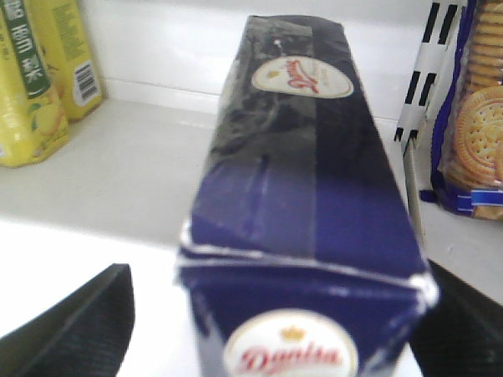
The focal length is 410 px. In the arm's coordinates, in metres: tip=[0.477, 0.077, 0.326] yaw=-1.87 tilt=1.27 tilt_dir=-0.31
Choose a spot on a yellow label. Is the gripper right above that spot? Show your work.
Yellow label: pixel (58, 21)
Going straight down, the gripper lands at: (268, 289)
Error right in the picture: about -0.150 m
Error up in the picture: about 0.235 m
Picture right, in the arm's axes = (cos(yaw), sin(yaw)) = (cos(-1.87), sin(-1.87)) = (-0.295, -0.956)
Picture up, in the arm's axes = (-sin(yaw), cos(yaw)) = (0.956, -0.295)
Move = error right * picture right + error up * picture up = -0.150 * (-0.295, -0.956) + 0.235 * (0.956, -0.295) = (0.269, 0.074) m
Goal = tip + move = (0.477, 0.077) + (0.269, 0.074) = (0.746, 0.151) m
Length of the move = sqrt(0.269^2 + 0.074^2) = 0.279 m
Lined up (within 0.02 m)? 0.279 >= 0.02, so no
